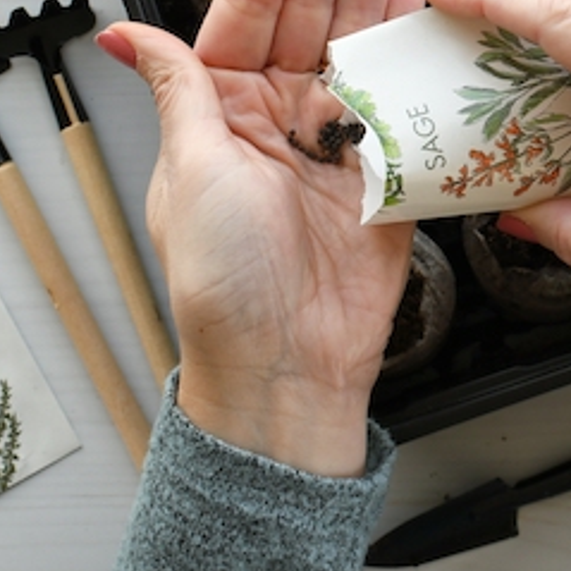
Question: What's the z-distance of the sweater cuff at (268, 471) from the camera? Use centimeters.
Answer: 41

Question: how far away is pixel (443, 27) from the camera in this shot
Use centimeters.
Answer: 41

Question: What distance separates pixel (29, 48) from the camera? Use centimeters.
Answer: 53

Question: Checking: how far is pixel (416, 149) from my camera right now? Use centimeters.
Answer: 40

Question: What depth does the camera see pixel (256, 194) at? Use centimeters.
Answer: 42

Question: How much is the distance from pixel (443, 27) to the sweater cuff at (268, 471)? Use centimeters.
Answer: 12

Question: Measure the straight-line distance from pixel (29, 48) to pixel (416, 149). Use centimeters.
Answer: 18

